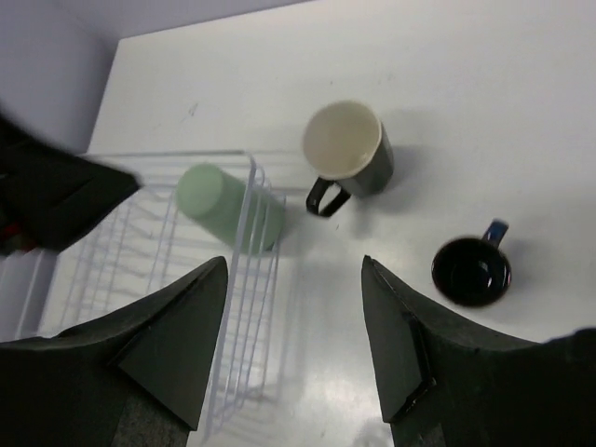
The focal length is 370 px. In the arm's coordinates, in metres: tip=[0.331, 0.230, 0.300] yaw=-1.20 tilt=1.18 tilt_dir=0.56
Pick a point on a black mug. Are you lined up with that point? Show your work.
Black mug: at (470, 267)
Spot straight below the gripper: (414, 301)
Error right in the image ≈ 0.059 m
Error up in the image ≈ 0.032 m
Image right, in the arm's axes = (cos(yaw), sin(yaw)) = (cos(-1.20), sin(-1.20)) = (0.362, -0.932)
Image up, in the arm's axes = (-sin(yaw), cos(yaw)) = (0.932, 0.362)
Move = error right × image right + error up × image up = 0.059 × (0.362, -0.932) + 0.032 × (0.932, 0.362) = (0.051, -0.043) m
Target = tip + move = (0.331, 0.230) + (0.051, -0.043) = (0.382, 0.187) m
Distance to move = √(0.051² + (-0.043)²) = 0.067 m
Lined up (within 0.02 m)? 0.067 ≥ 0.02, so no
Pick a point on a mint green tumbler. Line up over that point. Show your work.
Mint green tumbler: at (209, 195)
Spot straight below the gripper: (414, 301)
Error right in the image ≈ -0.172 m
Error up in the image ≈ 0.101 m
Image right, in the arm's axes = (cos(yaw), sin(yaw)) = (cos(-1.20), sin(-1.20)) = (0.362, -0.932)
Image up, in the arm's axes = (-sin(yaw), cos(yaw)) = (0.932, 0.362)
Move = error right × image right + error up × image up = -0.172 × (0.362, -0.932) + 0.101 × (0.932, 0.362) = (0.032, 0.197) m
Target = tip + move = (0.331, 0.230) + (0.032, 0.197) = (0.363, 0.427) m
Distance to move = √(0.032² + 0.197²) = 0.200 m
Lined up before the move (within 0.02 m)? 0.200 ≥ 0.02, so no
